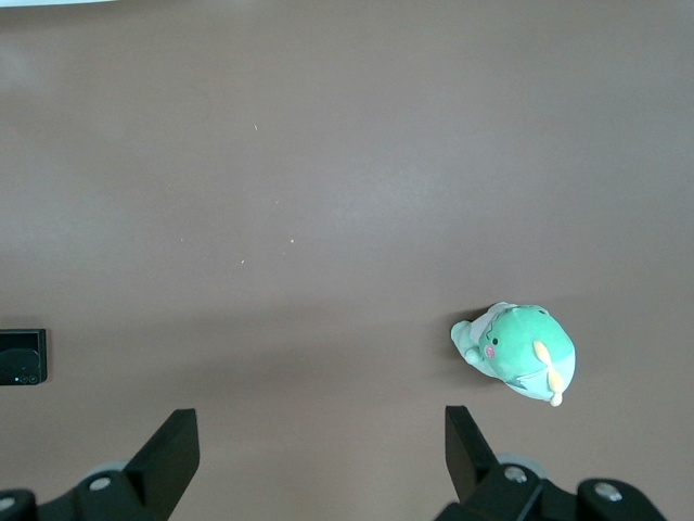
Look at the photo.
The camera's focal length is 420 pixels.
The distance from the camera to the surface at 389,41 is 24.4in.
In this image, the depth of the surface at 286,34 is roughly 24.2in.
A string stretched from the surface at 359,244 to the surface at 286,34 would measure 13.0in.
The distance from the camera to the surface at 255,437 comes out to 25.8in.
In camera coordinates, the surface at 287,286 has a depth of 25.3in.
